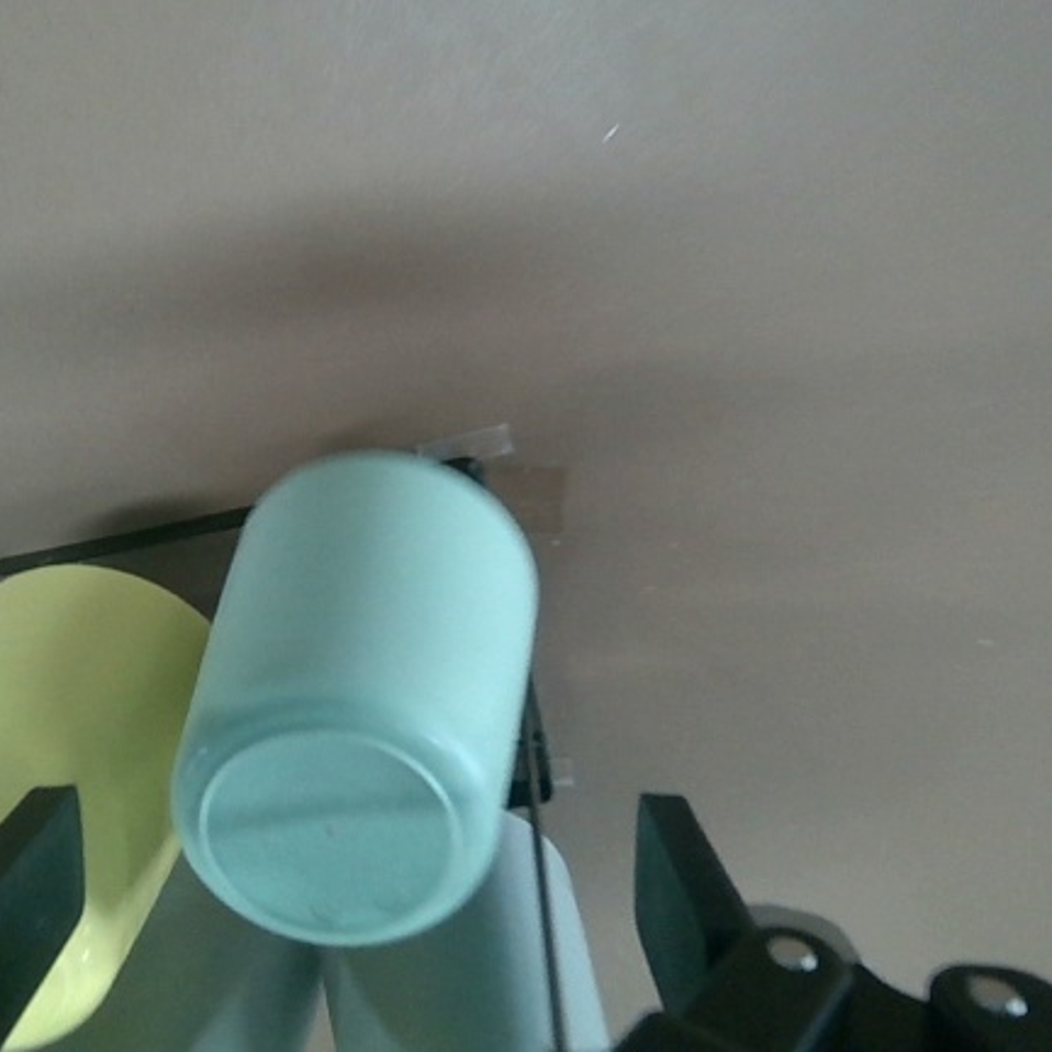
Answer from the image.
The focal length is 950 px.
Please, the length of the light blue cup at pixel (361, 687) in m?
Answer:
0.101
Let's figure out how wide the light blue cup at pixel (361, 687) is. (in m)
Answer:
0.062
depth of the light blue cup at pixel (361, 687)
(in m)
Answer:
0.165
